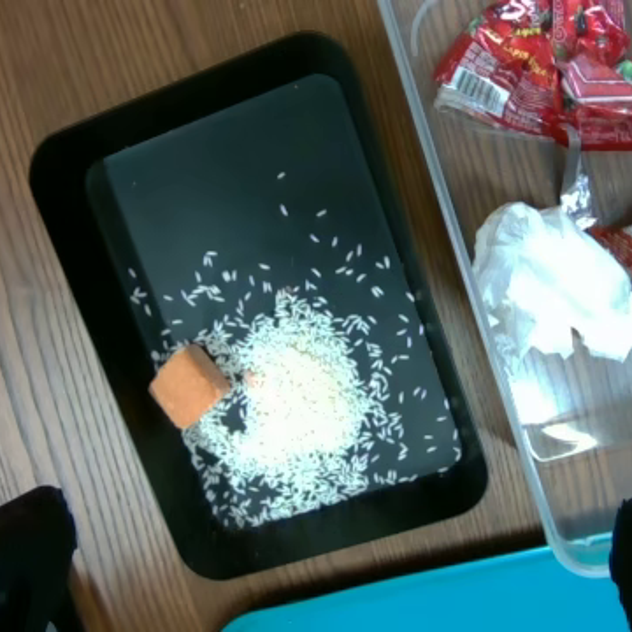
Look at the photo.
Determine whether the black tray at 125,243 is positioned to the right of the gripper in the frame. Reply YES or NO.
NO
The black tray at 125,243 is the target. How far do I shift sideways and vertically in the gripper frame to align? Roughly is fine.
Left 0.13m / down 0.04m
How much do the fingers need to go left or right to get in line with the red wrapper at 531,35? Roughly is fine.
Right 0.10m
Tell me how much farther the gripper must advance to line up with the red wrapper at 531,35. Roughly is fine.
0.26m
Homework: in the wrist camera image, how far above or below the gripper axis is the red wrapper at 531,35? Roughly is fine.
Up 0.07m
